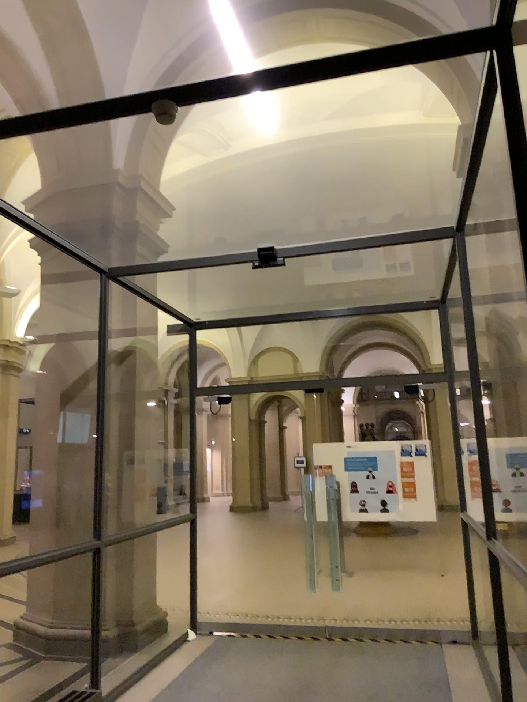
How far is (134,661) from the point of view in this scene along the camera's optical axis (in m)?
4.80

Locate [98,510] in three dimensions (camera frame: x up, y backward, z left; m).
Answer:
(-1.24, -4.35, 1.22)

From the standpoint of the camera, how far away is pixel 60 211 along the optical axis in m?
3.69

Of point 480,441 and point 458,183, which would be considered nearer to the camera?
point 458,183

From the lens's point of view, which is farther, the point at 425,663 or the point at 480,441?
the point at 425,663

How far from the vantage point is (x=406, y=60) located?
7.17 ft

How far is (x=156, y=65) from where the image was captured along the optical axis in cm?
235

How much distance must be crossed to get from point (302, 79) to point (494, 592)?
3.12 meters

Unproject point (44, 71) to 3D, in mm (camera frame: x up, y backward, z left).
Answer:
(1107, -2373, 888)

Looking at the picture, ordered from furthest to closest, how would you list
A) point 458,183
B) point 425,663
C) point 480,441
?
point 425,663 > point 480,441 > point 458,183

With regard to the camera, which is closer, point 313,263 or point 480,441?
point 480,441

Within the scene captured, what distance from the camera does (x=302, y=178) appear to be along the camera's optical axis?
133 inches

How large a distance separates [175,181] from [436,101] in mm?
1486

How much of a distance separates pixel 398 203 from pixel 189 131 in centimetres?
144

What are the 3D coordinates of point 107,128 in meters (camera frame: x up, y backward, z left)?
(1.02, -2.77, 0.74)

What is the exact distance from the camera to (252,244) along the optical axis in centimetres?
432

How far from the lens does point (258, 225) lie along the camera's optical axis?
158 inches

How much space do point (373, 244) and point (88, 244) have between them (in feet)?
6.81

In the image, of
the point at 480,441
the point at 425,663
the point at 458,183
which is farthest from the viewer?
the point at 425,663

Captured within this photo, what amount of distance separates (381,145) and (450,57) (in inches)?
34.1

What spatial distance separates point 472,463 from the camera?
378cm

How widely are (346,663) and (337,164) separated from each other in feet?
12.7

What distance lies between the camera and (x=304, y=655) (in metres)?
4.86
